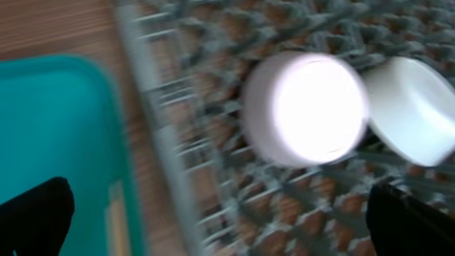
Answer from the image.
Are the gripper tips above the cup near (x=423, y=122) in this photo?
no
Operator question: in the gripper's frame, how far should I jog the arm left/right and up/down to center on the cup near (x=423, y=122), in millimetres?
187 to the right, then 85 down
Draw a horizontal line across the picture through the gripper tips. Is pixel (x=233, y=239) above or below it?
below
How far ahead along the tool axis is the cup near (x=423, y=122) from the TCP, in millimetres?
170
